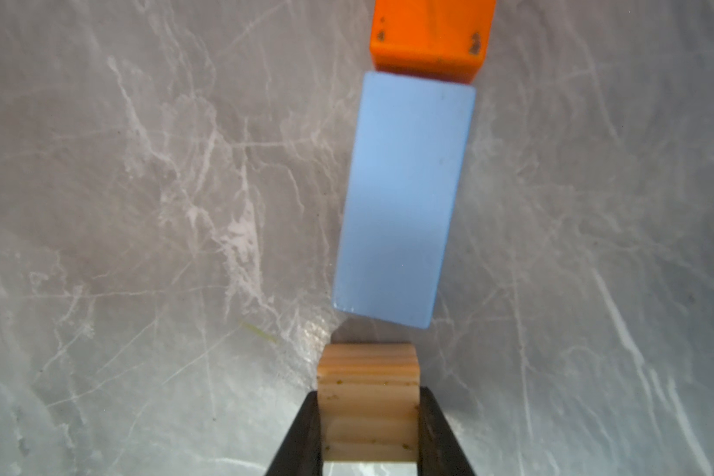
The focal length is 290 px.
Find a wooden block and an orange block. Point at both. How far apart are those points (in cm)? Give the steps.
Wooden block: pixel (366, 403), depth ≈ 8.4 cm
Orange block: pixel (431, 25), depth ≈ 7.0 cm
Difference in the image plane ≈ 9.4 cm
Depth difference = 8.4 - 7.0 = 1.4 cm
Distance = sqrt(difference in the image plane^2 + depth difference^2) = sqrt(9.4^2 + 1.4^2) = 9.5 cm
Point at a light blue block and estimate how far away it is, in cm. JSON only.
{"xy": [403, 197], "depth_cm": 7.6}
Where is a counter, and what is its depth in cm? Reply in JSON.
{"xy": [145, 212], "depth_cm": 10.1}
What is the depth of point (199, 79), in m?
0.093
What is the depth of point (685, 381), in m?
0.090
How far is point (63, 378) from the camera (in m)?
0.115
